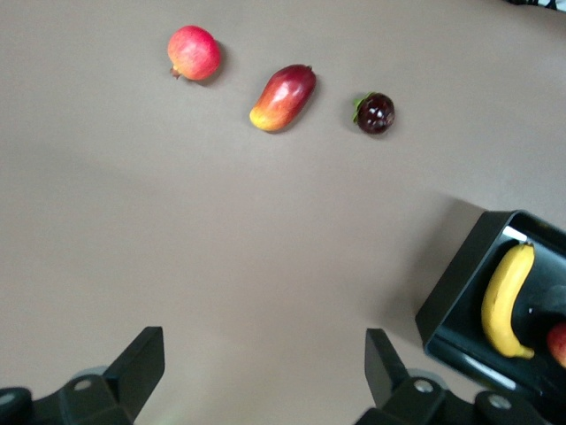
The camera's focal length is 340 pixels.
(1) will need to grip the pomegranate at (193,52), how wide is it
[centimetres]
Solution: I'd put it at 7.9cm.
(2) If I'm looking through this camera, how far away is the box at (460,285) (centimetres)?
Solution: Its depth is about 49.3cm.
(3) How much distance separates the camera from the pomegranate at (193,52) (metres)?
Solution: About 0.521m.
